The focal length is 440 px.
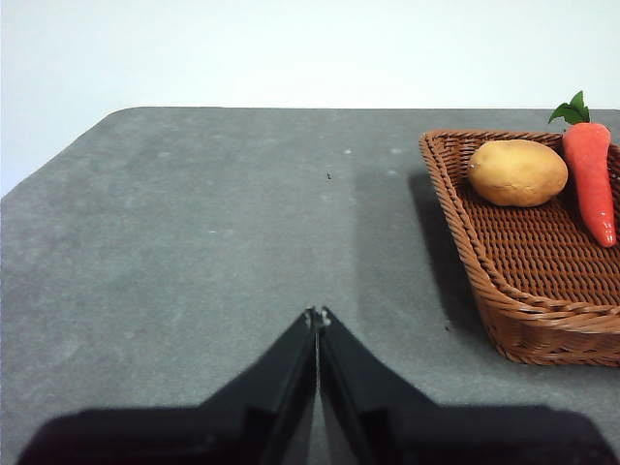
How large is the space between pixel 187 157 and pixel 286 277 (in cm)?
27.3

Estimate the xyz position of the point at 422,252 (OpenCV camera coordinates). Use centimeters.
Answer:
(9.0, 1.6, 37.4)

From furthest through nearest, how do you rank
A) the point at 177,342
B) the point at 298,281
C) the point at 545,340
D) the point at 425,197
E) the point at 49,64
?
1. the point at 49,64
2. the point at 425,197
3. the point at 298,281
4. the point at 177,342
5. the point at 545,340

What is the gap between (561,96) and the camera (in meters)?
0.753

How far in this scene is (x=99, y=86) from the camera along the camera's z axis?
70.2 cm

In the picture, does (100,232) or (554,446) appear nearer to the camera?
(554,446)

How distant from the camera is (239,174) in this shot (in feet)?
1.636

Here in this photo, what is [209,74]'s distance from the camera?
696 mm

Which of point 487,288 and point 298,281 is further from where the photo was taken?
point 298,281

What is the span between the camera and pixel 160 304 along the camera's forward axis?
312 millimetres

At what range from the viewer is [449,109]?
0.740m

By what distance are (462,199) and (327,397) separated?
36.6cm

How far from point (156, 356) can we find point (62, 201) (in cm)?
24.8

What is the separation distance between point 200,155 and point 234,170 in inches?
2.53

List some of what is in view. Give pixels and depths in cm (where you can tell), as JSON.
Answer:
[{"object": "wicker basket", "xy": [542, 292]}, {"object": "rounded orange-yellow fruit", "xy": [515, 173], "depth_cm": 38.4}]

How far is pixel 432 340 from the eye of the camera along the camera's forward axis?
0.288 meters

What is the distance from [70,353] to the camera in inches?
10.79

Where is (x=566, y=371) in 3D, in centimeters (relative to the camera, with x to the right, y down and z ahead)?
(15.1, 8.4, 26.8)
